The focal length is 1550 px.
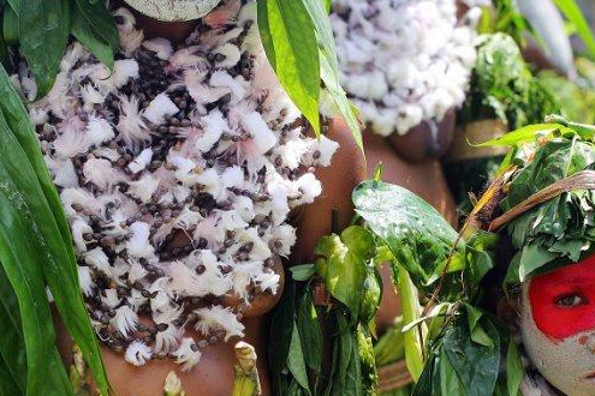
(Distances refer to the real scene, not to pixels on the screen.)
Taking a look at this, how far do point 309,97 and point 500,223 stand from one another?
48cm

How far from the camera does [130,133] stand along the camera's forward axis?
10.3ft

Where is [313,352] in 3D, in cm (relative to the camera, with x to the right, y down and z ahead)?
(3, 32, 326)

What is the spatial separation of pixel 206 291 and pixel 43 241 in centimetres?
34

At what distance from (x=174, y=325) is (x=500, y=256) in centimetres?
70

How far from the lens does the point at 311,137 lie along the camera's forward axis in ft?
10.8

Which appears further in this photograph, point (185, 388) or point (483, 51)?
point (483, 51)

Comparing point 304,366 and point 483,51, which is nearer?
point 304,366

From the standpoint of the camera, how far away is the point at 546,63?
5004 mm

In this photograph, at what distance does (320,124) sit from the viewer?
3.32 meters

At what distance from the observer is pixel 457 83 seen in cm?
422

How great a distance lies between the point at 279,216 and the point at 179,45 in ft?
1.40

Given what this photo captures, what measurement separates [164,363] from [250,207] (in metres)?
0.36

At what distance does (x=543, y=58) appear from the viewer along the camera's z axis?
5.00 m

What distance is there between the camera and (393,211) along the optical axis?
10.6 feet

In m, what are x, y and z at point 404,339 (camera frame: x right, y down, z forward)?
(0.27, 0.35, 3.86)

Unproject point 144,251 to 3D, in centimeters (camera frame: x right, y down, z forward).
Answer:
(-30, 11, 308)

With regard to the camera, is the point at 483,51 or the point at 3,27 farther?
the point at 483,51

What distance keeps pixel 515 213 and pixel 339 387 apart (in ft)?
1.72

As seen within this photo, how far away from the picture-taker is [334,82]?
3303mm

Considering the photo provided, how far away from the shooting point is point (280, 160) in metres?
3.22
